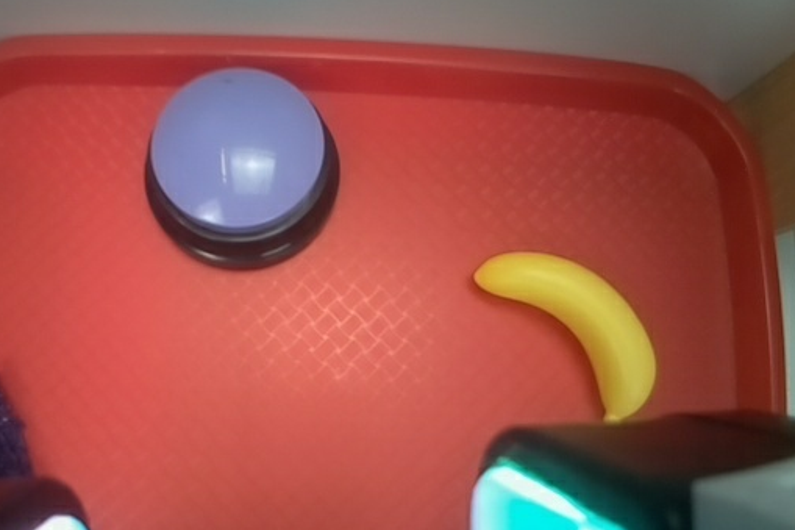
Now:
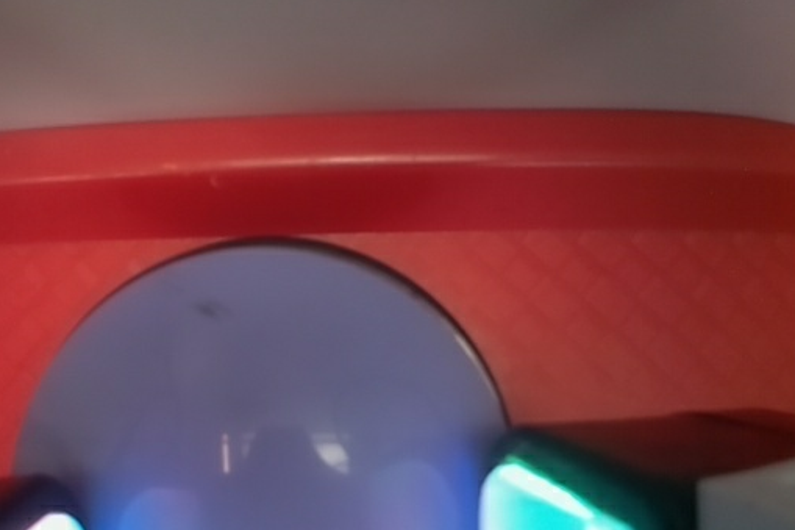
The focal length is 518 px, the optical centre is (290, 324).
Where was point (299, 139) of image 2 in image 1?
[264, 46]
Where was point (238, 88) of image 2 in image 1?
[241, 22]
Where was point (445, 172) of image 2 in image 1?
[322, 62]
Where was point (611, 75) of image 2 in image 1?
[385, 25]
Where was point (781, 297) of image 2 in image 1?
[476, 127]
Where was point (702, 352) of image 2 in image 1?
[432, 146]
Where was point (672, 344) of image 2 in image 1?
[418, 141]
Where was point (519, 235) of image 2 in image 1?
[356, 95]
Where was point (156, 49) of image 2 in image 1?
[213, 3]
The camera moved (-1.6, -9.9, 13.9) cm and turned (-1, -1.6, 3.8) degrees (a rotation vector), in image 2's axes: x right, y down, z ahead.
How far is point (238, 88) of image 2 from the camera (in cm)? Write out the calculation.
In image 1: (241, 22)
Lens distortion: too large to triangulate
Estimated depth ≈ 9.0 cm
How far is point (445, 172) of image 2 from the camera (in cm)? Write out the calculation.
In image 1: (322, 62)
Lens distortion: small
Without the rotation = (322, 62) rotated by (1, 1.6, -3.8) degrees = (319, 48)
Shift in x = 319 - 445 = -126 px
Pixels from centre = 319 - 290 = 29 px
Depth = (focal length * move right - pixels from centre * move ahead) / shift = (518 * (-1.6) - 29 * 13.9) / (-126) = (-828.8 - 403.1) / (-126) = -1231.9 / (-126) = 9.8 cm
